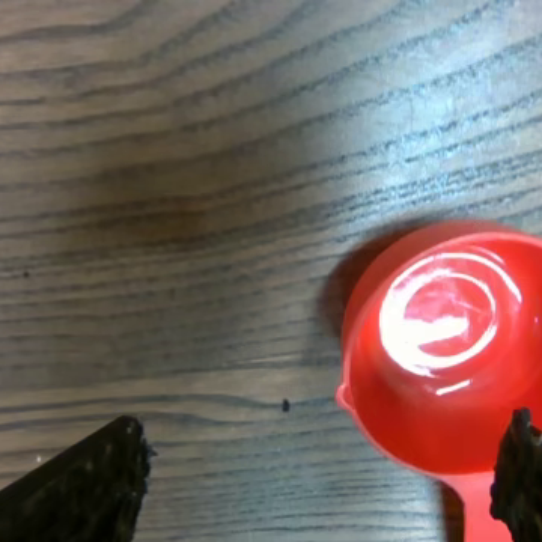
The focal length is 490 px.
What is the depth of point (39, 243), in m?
0.135
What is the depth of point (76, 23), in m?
0.124
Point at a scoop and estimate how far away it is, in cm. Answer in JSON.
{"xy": [484, 336], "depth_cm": 13.9}
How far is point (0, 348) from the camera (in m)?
0.141
